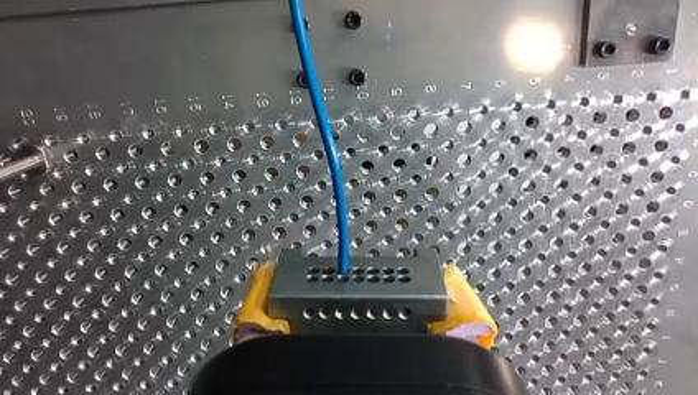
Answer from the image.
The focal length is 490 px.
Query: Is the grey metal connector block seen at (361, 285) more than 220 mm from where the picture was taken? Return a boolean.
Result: false
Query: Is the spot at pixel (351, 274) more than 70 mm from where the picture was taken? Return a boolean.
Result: true
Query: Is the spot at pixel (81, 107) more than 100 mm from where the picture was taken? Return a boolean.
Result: true
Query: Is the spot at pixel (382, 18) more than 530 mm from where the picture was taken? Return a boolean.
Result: false
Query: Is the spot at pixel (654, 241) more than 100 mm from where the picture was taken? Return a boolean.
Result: true
